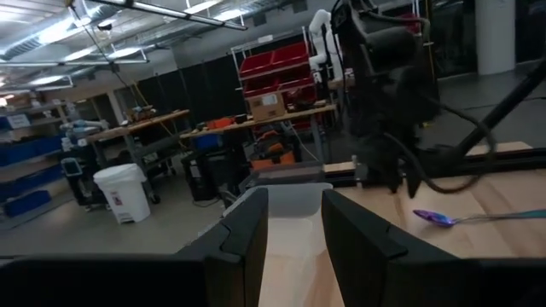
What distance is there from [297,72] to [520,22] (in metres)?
4.084

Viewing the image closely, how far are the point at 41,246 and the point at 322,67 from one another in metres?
3.479

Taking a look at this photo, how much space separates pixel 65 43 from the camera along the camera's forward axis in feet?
15.720

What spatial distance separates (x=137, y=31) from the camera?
498.4cm

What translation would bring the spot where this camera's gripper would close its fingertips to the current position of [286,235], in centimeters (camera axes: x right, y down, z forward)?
(1.0, 12.1, 37.6)

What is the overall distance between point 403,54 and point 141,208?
319.5cm

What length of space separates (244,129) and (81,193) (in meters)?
2.390

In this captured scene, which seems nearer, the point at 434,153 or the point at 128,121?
the point at 434,153

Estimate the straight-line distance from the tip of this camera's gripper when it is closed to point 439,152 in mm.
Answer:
385

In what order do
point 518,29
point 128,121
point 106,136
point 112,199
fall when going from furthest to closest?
point 518,29 → point 128,121 → point 106,136 → point 112,199

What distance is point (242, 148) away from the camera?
3.279m

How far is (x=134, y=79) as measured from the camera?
202.01 inches

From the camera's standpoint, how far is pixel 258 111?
2832 mm

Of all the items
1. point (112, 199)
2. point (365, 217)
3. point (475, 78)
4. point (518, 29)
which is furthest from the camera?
point (475, 78)

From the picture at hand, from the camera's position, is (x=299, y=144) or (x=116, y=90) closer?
(x=299, y=144)

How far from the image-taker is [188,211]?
2979 mm

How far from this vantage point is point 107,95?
497.9cm

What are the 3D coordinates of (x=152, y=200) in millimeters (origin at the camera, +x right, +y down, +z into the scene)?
(-1521, 557, 3418)

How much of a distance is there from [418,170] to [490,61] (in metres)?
5.675

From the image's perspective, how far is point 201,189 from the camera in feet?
10.337

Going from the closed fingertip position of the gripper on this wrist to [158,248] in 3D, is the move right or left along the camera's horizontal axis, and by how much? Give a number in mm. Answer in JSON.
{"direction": "left", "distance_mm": 1006}

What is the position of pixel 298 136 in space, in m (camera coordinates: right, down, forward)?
(0.267, -0.218, 3.163)

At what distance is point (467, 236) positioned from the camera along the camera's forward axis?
0.441 meters

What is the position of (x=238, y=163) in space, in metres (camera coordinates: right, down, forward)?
(-0.408, 0.082, 3.106)

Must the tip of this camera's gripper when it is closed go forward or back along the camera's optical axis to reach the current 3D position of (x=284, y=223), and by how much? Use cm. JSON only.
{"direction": "forward", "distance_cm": 36.4}

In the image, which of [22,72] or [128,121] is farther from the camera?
[22,72]

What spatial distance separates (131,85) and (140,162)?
2.252 m
